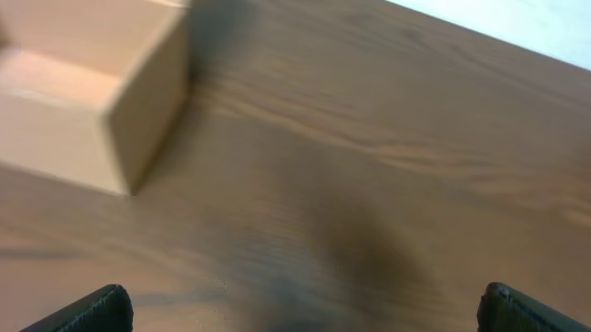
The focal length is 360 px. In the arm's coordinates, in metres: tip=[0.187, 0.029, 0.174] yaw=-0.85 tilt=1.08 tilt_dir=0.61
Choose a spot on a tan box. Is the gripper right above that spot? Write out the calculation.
Tan box: pixel (69, 49)
Going straight down, the gripper lands: below the image
Gap right in the image ≈ -0.203 m
Gap up in the image ≈ 0.280 m
Image right, in the arm's axes = (cos(yaw), sin(yaw)) = (cos(-0.85), sin(-0.85)) = (0.660, -0.751)
Image up, in the arm's axes = (-sin(yaw), cos(yaw)) = (0.751, 0.660)
Move = gap right × image right + gap up × image up = -0.203 × (0.660, -0.751) + 0.280 × (0.751, 0.660) = (0.076, 0.337) m
New position = tip + move = (0.187, 0.029) + (0.076, 0.337) = (0.263, 0.366) m
Distance to move = √(0.076² + 0.337²) = 0.345 m
Lined up (within 0.02 m)? 0.345 ≥ 0.02, so no
